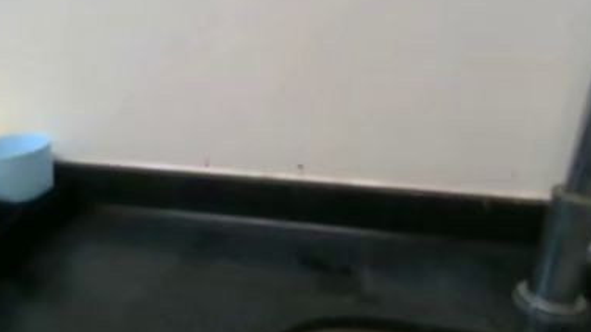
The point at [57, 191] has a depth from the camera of 51.8 cm.
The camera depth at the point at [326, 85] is 49.2 cm.
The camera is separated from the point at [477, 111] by 48.1 cm.
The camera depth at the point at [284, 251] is 47.5 cm.
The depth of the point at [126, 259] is 45.5 cm.
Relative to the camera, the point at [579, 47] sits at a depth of 45.3 cm.
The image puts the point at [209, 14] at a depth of 48.5 cm.
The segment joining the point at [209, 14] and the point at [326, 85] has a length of 12.8 cm.
